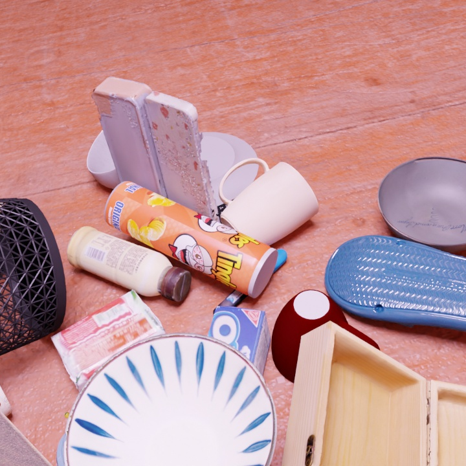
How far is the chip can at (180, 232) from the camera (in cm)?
71.6
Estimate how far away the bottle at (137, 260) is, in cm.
73.9
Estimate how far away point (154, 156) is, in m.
0.71
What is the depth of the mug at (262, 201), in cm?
74.9
